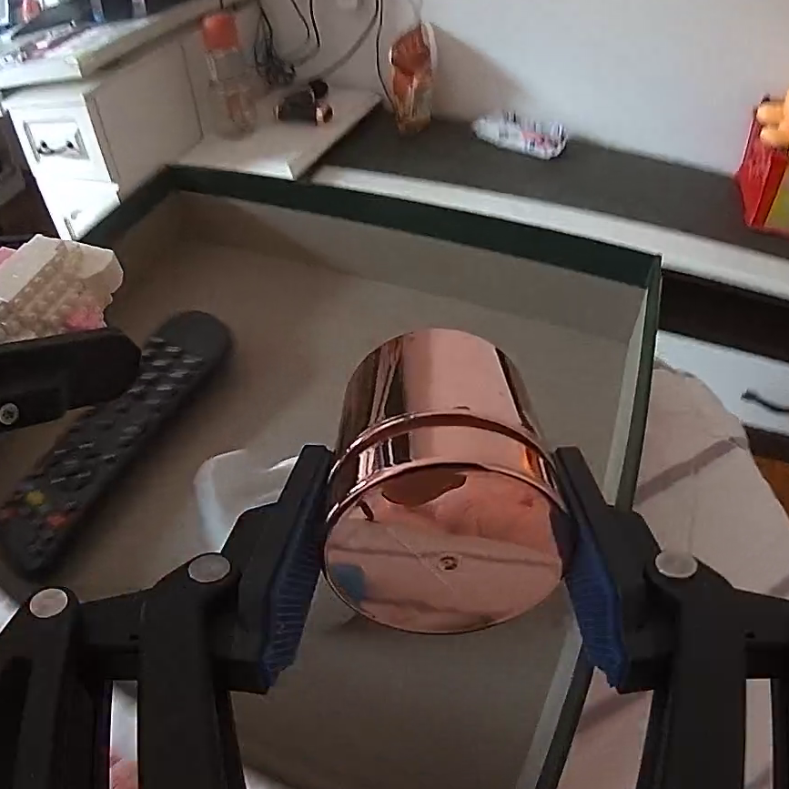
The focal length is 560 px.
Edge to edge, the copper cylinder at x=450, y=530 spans 1.5 inches.
